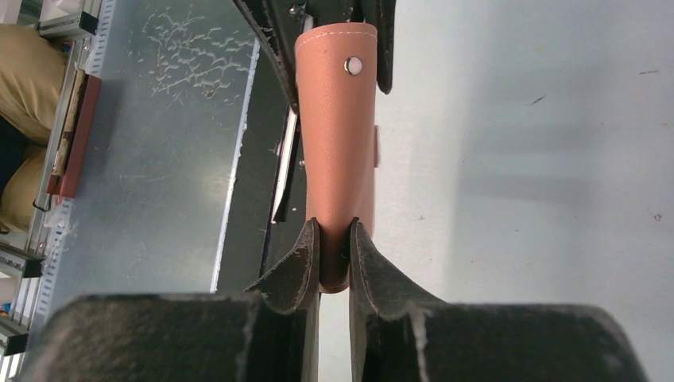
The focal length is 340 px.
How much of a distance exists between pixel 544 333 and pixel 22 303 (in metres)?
0.791

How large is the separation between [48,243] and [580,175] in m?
0.741

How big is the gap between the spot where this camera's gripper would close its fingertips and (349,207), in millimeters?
19

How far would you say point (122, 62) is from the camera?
1.787 feet

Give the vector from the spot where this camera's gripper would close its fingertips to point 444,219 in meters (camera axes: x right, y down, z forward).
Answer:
(0.092, 0.007, 0.145)

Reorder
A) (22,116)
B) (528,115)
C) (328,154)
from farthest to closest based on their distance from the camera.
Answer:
1. (22,116)
2. (528,115)
3. (328,154)

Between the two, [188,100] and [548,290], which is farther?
[188,100]

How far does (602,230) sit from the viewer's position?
24.4 cm

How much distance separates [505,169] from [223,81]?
0.344 meters

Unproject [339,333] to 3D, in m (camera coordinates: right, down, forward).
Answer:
(0.000, 0.046, 0.110)

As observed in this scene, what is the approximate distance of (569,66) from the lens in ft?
0.881

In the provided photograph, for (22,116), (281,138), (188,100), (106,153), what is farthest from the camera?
(22,116)

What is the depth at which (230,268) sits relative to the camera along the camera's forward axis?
385mm

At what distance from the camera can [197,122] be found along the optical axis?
0.443 metres

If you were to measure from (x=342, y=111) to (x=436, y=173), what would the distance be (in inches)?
7.67

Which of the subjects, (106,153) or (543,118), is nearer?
(543,118)

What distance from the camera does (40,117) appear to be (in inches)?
25.00

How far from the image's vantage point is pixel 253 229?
0.378 m

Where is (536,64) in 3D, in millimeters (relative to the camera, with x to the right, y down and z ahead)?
(161, -104, 280)

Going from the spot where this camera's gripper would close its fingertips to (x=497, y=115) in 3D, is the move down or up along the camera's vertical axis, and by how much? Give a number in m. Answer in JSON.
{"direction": "up", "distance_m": 0.080}

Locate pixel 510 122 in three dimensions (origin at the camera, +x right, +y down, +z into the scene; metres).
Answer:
(0.141, -0.056, 0.282)

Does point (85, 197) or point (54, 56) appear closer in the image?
point (85, 197)

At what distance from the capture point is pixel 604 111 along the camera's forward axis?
25.4 cm

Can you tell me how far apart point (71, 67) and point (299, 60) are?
2.269ft

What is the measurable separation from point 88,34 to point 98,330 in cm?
75.9

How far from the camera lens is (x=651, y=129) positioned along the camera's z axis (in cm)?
24.0

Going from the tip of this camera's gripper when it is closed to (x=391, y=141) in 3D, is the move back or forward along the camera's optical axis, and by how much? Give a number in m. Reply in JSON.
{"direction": "forward", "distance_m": 0.177}
